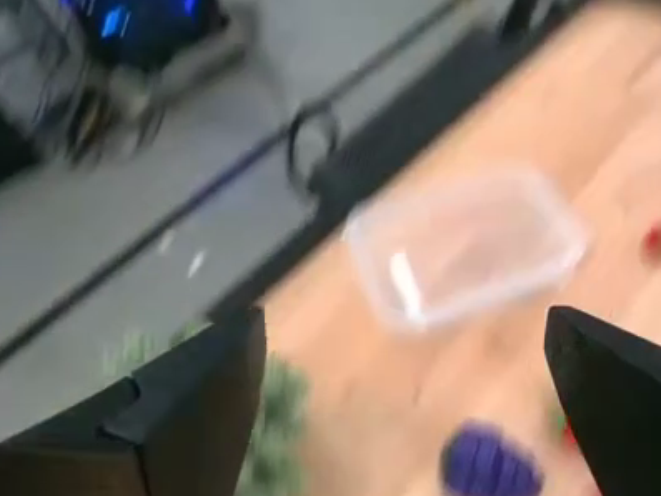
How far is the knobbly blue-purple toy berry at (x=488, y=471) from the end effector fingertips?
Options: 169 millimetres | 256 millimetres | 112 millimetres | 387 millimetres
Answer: 256 millimetres
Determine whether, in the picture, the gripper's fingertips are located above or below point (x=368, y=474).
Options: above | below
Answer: above
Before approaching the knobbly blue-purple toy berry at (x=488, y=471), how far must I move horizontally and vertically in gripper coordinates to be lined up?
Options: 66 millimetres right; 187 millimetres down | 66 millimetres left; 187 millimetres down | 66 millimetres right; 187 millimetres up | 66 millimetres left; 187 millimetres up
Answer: 66 millimetres right; 187 millimetres down
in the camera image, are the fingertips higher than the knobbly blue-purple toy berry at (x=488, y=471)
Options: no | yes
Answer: yes
